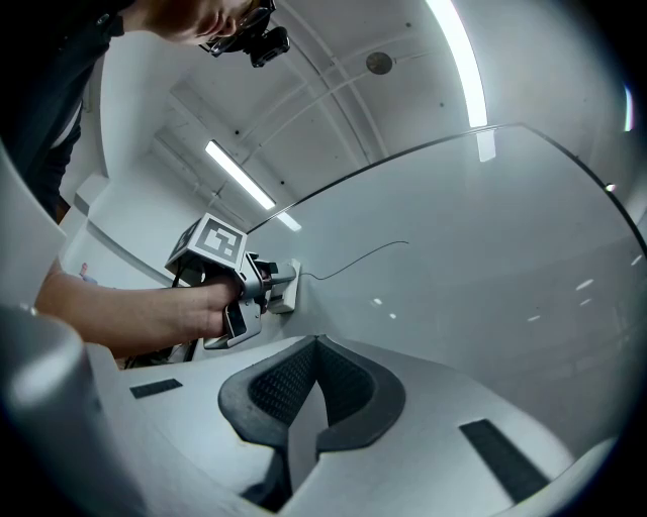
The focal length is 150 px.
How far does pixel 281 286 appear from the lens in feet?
0.918

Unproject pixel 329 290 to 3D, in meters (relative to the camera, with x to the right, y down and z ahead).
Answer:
(0.010, 0.052, 0.242)

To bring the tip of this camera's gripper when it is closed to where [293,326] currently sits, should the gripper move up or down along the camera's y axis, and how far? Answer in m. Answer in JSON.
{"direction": "down", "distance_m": 0.062}

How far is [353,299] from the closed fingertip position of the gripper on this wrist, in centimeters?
11.3

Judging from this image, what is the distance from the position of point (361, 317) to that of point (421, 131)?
8.225 ft

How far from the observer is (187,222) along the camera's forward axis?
222.9 cm

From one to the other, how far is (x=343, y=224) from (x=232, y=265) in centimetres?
22.8

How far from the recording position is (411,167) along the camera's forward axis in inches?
11.45

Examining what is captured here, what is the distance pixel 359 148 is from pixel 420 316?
2288mm

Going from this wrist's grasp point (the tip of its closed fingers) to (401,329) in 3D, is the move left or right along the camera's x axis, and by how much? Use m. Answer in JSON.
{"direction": "right", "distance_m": 0.094}

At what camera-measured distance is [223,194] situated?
2.450m

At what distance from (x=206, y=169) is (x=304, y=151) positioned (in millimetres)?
1812

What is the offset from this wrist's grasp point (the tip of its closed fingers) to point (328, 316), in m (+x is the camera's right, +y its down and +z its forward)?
(0.014, 0.033, 0.109)

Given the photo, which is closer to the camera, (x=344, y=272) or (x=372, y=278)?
(x=372, y=278)

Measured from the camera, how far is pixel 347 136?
167.3cm

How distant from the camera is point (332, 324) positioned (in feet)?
0.669

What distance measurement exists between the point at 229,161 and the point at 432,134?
2.664 metres

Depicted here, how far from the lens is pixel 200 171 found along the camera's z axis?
2116 mm

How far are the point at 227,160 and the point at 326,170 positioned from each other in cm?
141.8

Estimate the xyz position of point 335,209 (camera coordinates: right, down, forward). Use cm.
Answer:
(3.0, -12.3, 37.3)

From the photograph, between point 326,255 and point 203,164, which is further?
point 203,164

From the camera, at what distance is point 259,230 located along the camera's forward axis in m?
0.669

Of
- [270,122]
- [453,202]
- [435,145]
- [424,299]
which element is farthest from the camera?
[270,122]

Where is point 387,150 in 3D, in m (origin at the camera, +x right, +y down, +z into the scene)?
(0.895, -1.492, 1.769)

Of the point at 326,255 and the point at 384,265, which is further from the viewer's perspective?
the point at 326,255

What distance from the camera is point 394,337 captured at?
0.149 m

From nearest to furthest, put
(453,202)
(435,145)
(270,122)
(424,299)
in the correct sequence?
(424,299) → (453,202) → (435,145) → (270,122)
